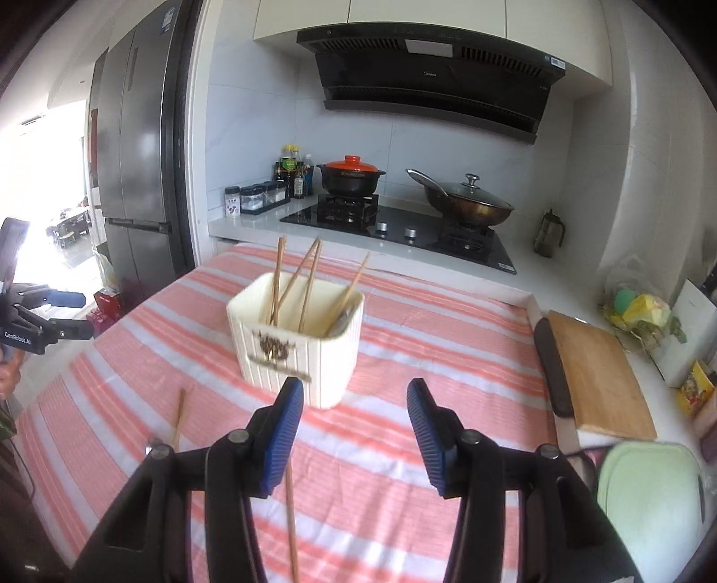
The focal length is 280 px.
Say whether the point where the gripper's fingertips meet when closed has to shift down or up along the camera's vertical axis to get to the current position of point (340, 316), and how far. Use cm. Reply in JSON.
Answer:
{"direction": "up", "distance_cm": 2.7}

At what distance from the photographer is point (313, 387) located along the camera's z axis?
341mm

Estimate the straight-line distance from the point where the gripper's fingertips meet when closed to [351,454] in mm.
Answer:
228

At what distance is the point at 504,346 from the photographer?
503 millimetres

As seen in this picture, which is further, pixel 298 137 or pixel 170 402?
pixel 298 137

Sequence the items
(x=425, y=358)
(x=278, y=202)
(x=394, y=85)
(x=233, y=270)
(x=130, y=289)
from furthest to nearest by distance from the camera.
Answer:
(x=130, y=289) → (x=278, y=202) → (x=394, y=85) → (x=233, y=270) → (x=425, y=358)

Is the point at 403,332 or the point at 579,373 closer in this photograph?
the point at 579,373

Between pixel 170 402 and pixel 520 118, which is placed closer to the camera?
pixel 170 402

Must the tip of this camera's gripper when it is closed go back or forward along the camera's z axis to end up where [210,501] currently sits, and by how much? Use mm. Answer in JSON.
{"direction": "back", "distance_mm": 81}

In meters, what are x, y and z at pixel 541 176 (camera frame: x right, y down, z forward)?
(0.796, -0.568, 0.868)

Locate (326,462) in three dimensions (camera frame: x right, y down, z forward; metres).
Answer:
(-0.032, 0.184, 0.297)

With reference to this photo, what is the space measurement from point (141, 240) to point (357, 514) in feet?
4.361

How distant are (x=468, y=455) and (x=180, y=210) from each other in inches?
40.19

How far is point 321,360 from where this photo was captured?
1.018ft

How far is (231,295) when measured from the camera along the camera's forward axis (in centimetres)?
57.1

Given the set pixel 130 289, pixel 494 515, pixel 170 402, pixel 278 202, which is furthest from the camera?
pixel 130 289

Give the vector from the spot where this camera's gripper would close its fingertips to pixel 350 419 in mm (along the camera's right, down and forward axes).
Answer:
(-5, 111, 223)

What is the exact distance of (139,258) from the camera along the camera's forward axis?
1.027 m

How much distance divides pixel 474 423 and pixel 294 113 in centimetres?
140.0

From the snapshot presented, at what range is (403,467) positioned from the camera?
0.297 meters

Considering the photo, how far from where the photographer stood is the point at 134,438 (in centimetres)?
26.2

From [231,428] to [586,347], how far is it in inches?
24.71

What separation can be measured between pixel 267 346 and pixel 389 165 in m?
1.058

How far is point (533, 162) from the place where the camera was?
0.853m

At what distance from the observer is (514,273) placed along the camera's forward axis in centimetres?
68.8

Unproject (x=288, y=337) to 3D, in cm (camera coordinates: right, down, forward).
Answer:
(-7.4, 3.0, 30.4)

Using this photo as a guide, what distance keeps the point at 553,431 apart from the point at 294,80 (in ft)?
5.058
